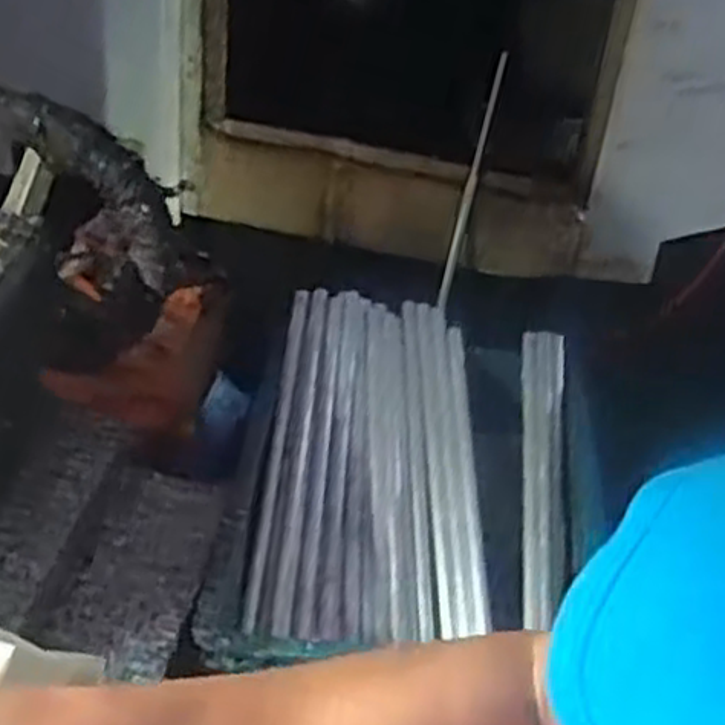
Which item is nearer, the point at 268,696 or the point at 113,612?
the point at 268,696

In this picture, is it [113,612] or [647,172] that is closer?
[113,612]

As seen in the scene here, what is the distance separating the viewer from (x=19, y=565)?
25.06 inches

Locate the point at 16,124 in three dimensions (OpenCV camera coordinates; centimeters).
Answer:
(-22.1, -15.2, 69.2)

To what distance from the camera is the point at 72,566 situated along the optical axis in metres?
0.690

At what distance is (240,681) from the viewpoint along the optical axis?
14.70 inches

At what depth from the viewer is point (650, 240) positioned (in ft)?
4.991

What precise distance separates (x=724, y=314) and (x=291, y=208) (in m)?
0.847

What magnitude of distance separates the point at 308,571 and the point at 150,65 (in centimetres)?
86.4

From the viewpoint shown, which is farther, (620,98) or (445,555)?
(620,98)

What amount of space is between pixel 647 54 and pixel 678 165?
0.719ft

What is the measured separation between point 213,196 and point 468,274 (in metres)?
0.390

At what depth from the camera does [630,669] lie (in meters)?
0.330

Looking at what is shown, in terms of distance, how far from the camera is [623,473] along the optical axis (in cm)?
176.7

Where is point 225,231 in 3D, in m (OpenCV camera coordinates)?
(-0.200, -0.191, 1.581)

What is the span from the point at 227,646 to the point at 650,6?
91.3 centimetres

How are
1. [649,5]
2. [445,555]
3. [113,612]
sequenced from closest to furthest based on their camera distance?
[113,612] → [445,555] → [649,5]

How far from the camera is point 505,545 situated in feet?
2.858

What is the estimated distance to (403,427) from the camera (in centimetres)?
87.8

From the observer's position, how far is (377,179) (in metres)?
1.512

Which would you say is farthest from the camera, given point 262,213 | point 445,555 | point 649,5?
point 262,213

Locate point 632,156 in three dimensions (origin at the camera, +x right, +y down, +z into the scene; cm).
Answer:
(36.0, -27.4, 141.5)

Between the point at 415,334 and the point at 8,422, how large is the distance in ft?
1.144
